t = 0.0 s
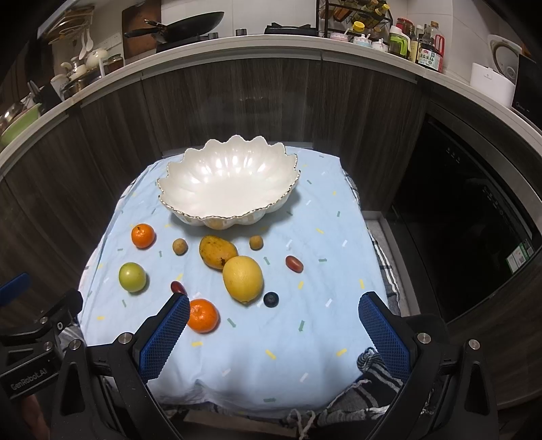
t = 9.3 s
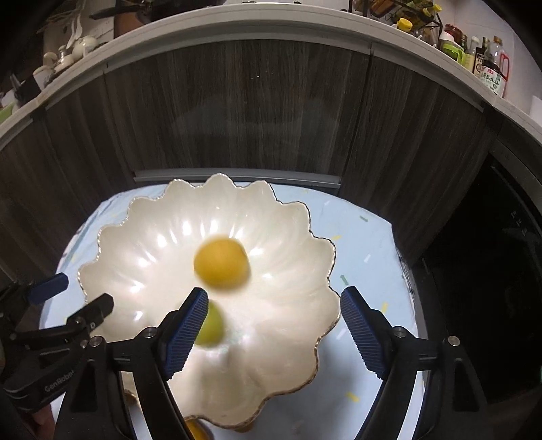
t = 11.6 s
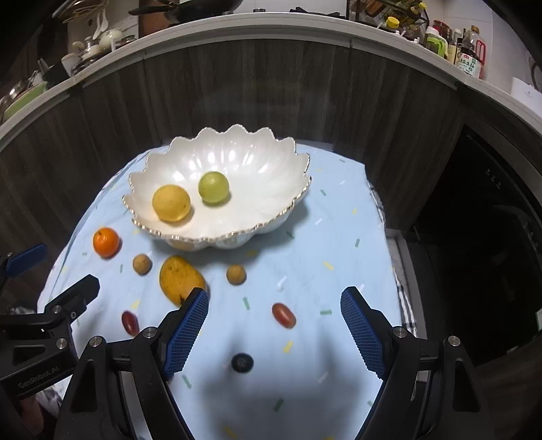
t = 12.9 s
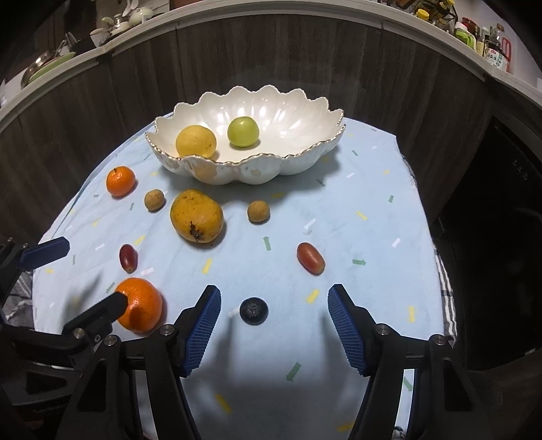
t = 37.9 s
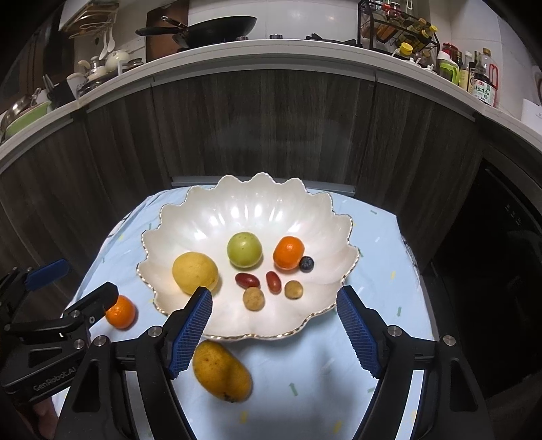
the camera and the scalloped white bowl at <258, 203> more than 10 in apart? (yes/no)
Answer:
yes
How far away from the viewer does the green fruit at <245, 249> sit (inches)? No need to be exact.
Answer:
10 in
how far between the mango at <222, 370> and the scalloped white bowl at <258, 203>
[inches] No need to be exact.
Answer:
10 in
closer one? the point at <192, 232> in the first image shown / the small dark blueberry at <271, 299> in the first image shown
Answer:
the small dark blueberry at <271, 299> in the first image shown
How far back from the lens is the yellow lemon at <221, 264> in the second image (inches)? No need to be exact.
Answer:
8 in
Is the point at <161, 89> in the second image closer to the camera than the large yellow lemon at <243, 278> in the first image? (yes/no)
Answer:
no
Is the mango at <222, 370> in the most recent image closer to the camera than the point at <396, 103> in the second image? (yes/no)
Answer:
yes
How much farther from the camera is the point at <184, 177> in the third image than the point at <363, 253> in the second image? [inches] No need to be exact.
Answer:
3 in
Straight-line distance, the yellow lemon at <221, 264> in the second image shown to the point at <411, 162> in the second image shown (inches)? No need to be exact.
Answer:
20 in
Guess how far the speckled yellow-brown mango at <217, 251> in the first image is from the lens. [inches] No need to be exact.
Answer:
12 in
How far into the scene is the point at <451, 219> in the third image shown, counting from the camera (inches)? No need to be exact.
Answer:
19 in
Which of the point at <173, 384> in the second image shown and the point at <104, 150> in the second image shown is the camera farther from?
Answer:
the point at <104, 150> in the second image shown
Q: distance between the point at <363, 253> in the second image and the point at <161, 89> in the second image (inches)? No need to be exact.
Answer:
20 in
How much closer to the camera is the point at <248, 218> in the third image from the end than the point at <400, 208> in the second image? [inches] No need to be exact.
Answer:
10 in
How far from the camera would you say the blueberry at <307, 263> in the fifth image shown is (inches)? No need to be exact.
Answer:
11 in
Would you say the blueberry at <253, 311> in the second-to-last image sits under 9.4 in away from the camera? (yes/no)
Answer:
yes
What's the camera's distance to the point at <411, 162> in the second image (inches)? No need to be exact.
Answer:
17 in
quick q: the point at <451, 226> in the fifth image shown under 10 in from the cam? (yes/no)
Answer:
no
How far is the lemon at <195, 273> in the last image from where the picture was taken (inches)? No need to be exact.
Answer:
9 in
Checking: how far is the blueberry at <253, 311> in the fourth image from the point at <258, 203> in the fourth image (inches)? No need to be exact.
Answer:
4 in
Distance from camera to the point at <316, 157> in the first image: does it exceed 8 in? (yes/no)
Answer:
yes
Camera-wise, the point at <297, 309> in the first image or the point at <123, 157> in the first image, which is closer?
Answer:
the point at <297, 309> in the first image
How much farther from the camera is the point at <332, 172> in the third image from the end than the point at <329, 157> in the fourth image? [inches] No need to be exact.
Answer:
4 in
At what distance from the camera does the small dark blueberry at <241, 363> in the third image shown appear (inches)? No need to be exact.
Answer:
7 in
